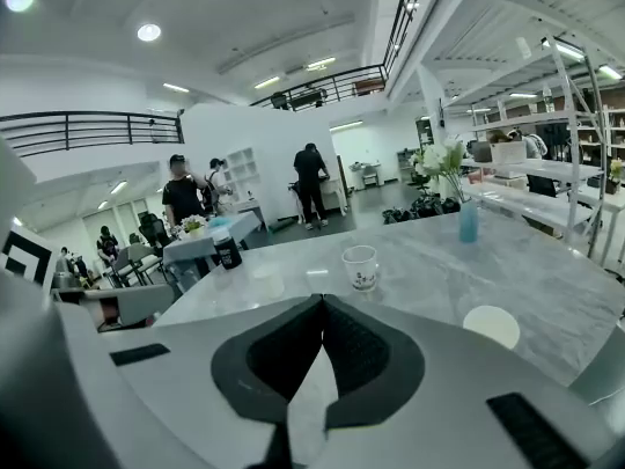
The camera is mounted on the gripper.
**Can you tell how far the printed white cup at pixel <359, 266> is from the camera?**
Approx. 13.6 in.

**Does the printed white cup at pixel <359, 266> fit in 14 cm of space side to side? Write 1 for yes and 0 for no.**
1

